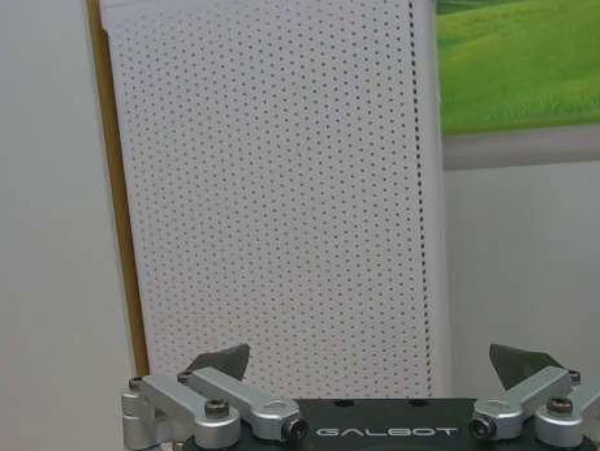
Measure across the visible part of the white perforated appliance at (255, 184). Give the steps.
Physical size ~ 54.5 cm
Edge pixels: (129, 202), (439, 160)
Size in pixels = sqrt((439 - 129)**2 + (202 - 160)**2) = 313 px
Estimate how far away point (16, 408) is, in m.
1.03
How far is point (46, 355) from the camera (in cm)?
99.3
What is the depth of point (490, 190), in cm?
124.2
